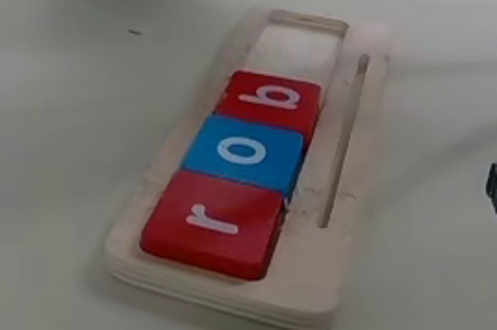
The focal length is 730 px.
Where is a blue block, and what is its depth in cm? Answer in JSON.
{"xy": [236, 151], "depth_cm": 23.3}
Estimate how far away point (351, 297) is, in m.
0.20
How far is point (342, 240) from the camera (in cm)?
20.8
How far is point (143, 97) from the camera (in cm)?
27.8
